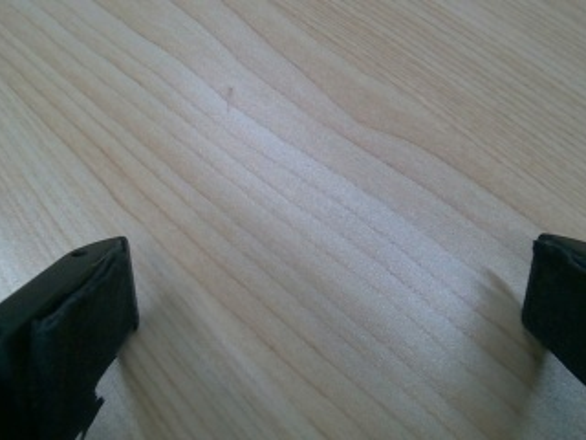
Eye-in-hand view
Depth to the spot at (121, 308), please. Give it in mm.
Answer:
81 millimeters
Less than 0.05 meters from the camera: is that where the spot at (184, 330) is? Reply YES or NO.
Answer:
NO
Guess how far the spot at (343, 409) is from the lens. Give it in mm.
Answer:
93 millimeters
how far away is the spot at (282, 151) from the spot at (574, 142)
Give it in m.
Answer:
0.093 meters
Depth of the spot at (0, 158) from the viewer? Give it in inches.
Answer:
4.6 inches
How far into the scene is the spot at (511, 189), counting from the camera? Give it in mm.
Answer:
119 millimeters
